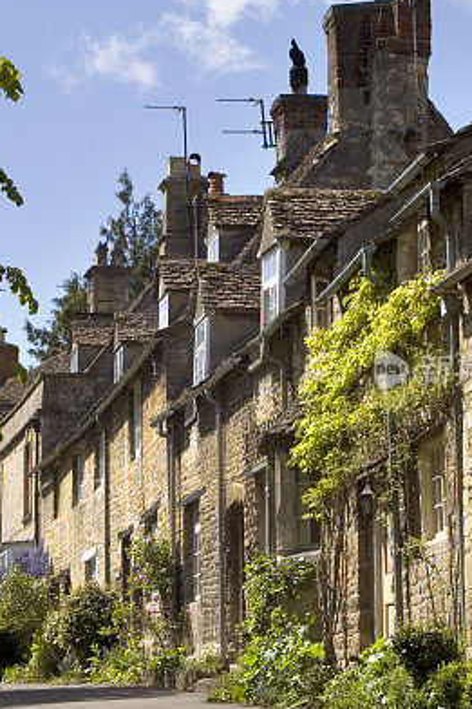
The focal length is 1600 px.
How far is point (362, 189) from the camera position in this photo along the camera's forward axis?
29.0 metres

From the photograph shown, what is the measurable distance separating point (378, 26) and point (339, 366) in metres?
9.49

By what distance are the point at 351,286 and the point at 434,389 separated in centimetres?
368

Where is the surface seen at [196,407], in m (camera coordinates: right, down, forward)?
(-0.75, 1.00, 30.03)

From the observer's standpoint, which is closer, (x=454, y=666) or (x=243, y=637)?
(x=454, y=666)

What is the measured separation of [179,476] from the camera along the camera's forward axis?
3159 cm

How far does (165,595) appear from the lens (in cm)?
3137

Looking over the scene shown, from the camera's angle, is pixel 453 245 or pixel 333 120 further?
pixel 333 120

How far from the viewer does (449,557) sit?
1816 cm

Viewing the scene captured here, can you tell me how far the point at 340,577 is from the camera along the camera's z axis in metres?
22.3

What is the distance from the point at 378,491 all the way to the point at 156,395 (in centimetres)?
1385

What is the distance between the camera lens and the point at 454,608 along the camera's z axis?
1792 centimetres

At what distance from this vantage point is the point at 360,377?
68.4 feet

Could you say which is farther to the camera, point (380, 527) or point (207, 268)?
point (207, 268)

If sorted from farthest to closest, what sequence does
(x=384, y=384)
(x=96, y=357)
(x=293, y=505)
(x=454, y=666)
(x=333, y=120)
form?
(x=96, y=357)
(x=333, y=120)
(x=293, y=505)
(x=384, y=384)
(x=454, y=666)

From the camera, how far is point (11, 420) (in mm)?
52245

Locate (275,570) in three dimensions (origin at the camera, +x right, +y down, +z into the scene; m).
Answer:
(0.60, 3.27, 24.21)

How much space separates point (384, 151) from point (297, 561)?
27.2ft

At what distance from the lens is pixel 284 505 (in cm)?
2473

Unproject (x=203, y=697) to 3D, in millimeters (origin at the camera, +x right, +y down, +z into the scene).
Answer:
(-496, 5227, 24390)

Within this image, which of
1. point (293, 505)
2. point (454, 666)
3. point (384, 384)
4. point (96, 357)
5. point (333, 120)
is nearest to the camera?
point (454, 666)

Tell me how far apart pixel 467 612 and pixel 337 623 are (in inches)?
204

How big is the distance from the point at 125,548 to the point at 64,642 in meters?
2.45
